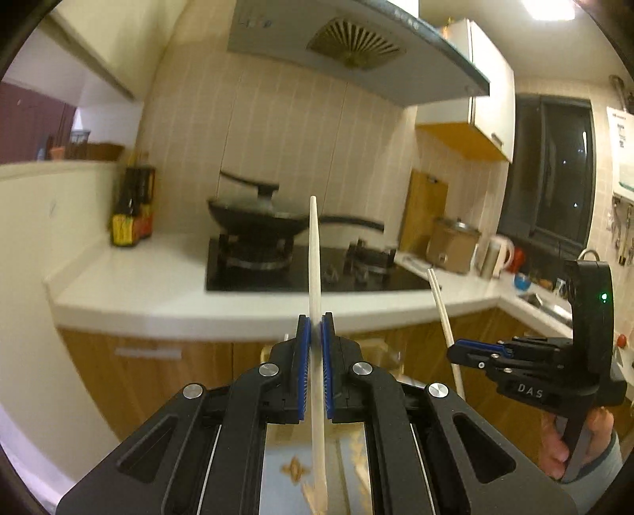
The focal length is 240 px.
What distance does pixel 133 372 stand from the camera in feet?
1.205

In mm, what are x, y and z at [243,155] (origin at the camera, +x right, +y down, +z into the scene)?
(-285, -417, 848)

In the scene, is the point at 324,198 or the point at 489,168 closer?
the point at 324,198

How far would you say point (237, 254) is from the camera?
660 mm

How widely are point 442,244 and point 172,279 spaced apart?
109.3cm

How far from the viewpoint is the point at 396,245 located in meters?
1.281

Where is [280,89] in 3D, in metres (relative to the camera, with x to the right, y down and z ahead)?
(-0.146, -0.700, 0.796)

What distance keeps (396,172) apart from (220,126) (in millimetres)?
858

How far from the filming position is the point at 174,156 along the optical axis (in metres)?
0.741

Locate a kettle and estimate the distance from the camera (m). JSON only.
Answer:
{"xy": [502, 256], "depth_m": 1.042}

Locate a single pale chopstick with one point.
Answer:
(314, 254)

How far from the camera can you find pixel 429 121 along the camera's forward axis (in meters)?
0.986

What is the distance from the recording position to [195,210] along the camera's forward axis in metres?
0.847

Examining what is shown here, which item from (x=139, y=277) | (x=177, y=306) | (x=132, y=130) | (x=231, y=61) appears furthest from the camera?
(x=231, y=61)

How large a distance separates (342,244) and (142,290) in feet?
2.952

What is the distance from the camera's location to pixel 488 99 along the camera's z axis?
76.2 centimetres

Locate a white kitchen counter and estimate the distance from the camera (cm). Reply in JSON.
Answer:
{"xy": [167, 285], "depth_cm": 44.6}

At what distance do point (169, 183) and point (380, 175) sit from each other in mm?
944

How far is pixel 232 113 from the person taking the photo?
766 millimetres

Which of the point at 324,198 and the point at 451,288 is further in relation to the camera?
the point at 324,198

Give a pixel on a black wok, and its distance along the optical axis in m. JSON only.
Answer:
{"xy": [258, 216], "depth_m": 0.553}
